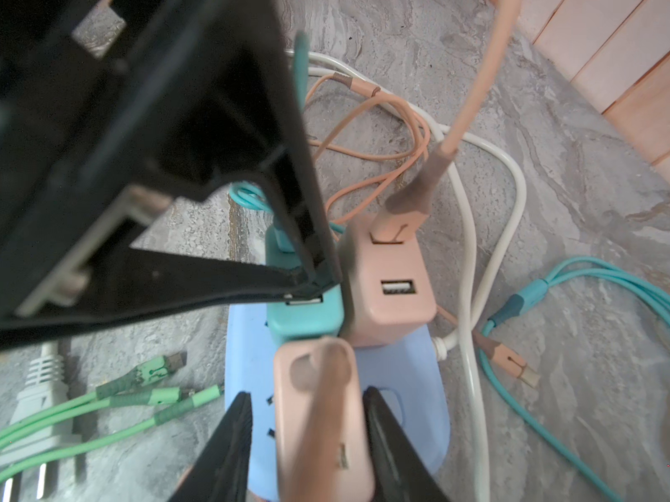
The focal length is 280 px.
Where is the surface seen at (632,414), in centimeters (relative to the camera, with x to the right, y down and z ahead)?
(15.6, 8.1, 17.5)

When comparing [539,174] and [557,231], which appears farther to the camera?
[539,174]

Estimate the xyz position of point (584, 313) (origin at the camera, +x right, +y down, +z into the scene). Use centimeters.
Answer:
(15.2, 3.6, 19.8)

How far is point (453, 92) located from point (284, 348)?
290 millimetres

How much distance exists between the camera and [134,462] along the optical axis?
125 millimetres

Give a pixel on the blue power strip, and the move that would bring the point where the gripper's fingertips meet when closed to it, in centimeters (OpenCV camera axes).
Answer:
[417,361], offset (5.0, -0.1, 4.1)

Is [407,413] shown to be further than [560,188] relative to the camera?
No

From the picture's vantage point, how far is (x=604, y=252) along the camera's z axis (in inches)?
8.71

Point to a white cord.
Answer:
[469, 260]

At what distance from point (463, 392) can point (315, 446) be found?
0.121 metres

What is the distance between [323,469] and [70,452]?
123mm

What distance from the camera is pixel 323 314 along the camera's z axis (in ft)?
0.299

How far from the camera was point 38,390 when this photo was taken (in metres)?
0.118

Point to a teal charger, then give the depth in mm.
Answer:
(308, 317), 90 mm

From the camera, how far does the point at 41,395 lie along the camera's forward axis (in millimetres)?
117

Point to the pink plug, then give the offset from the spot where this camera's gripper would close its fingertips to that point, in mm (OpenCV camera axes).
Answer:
[323,434], offset (10, -4, -20)

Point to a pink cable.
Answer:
(459,130)

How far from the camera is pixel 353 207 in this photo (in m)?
0.207

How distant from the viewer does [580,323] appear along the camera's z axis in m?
0.194

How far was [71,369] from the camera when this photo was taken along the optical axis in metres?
0.135

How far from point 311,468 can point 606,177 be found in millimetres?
308

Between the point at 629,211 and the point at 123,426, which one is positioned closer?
the point at 123,426

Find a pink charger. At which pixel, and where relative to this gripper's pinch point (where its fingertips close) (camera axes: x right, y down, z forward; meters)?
[390,283], offset (0.032, -0.038, 0.005)
